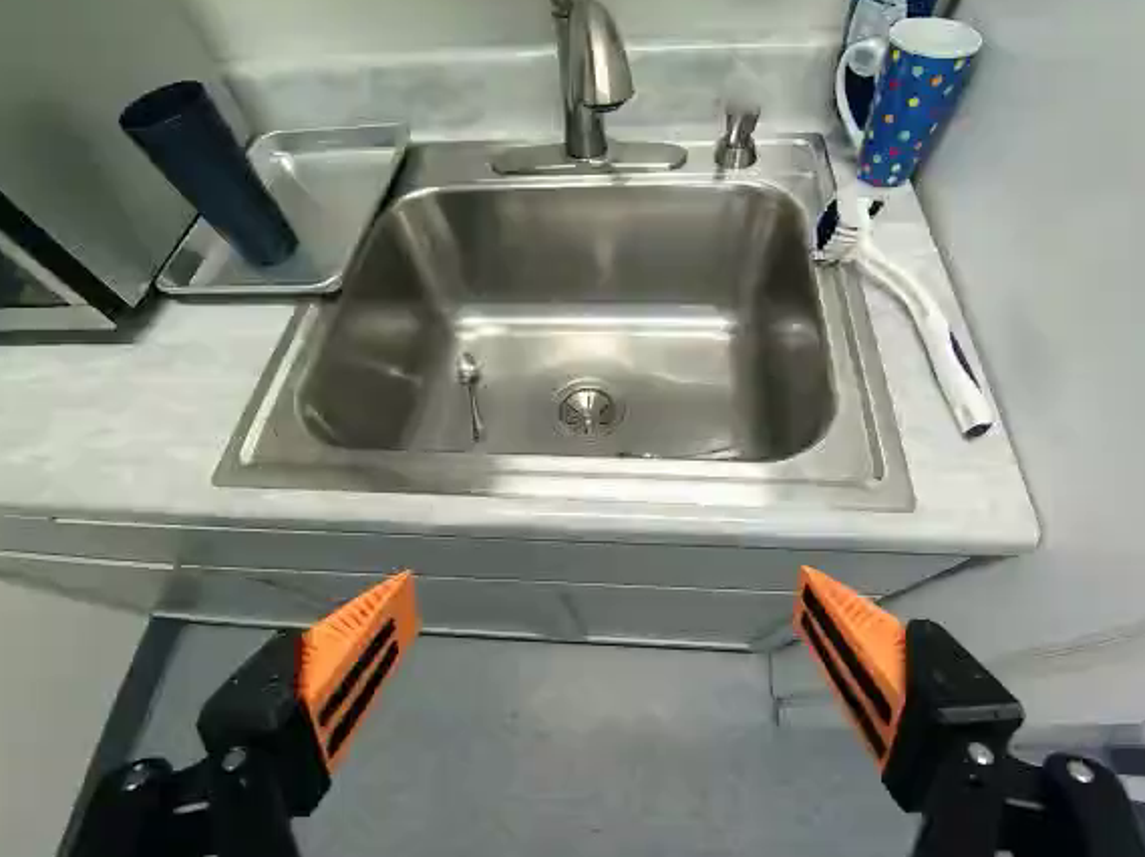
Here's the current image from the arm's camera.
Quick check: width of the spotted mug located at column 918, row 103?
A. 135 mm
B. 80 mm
A
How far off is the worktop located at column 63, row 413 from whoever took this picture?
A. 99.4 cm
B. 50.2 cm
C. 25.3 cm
B
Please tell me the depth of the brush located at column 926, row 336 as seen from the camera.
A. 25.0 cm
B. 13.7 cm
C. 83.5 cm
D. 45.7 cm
D
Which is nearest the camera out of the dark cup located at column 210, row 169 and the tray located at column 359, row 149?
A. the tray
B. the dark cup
B
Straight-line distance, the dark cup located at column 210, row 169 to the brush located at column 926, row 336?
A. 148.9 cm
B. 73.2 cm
B
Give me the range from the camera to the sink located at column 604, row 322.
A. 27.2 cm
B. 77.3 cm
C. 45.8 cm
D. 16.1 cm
B
